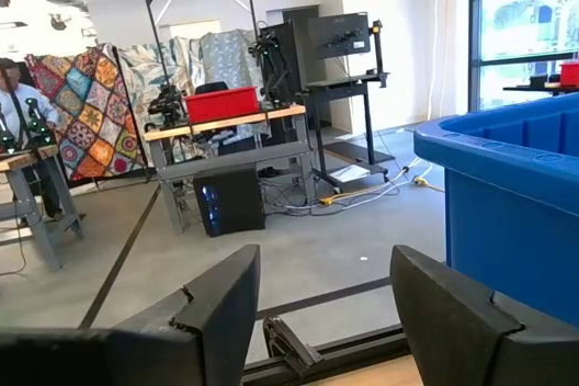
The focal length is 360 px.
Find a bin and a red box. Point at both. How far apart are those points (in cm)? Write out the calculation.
Bin: pixel (519, 163), depth: about 16.6 cm
Red box: pixel (215, 105), depth: about 267.4 cm
Gap in the image plane: about 99.5 cm
Depth gap = 267.4 - 16.6 = 250.8 cm
Distance = sqrt(gap in the image plane^2 + depth gap^2) = sqrt(99.5^2 + 250.8^2) = 269.8 cm
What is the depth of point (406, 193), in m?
3.06
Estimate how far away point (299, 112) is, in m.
2.80
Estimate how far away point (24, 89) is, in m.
3.06
